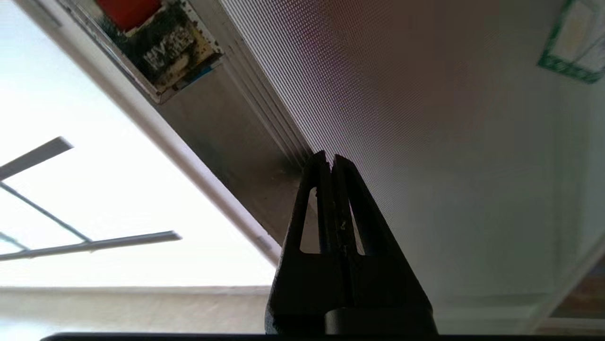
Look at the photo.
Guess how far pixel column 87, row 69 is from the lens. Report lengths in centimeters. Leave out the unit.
93.5
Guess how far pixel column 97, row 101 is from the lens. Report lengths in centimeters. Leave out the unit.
101.9
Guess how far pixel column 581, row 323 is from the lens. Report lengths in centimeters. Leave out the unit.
91.3
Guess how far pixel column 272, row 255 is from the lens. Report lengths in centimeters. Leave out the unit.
153.9
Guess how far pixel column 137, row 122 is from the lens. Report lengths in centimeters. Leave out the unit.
104.7
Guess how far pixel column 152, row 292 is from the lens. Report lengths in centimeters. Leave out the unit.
233.1
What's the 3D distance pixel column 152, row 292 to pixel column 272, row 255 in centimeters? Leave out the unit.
136.9
